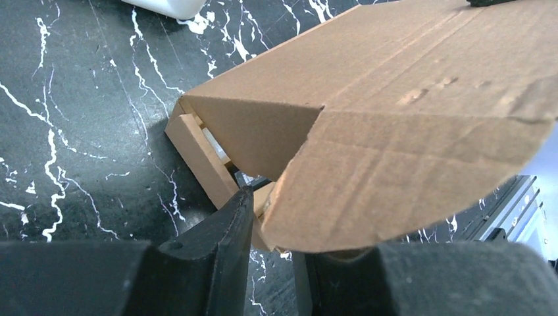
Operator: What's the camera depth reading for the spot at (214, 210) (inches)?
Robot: 7.9
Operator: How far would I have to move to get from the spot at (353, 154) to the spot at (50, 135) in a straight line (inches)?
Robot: 6.5
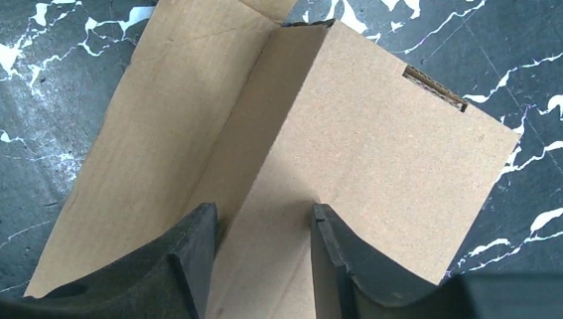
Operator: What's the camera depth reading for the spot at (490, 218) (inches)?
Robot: 9.5
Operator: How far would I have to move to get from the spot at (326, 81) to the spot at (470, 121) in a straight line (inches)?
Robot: 2.3
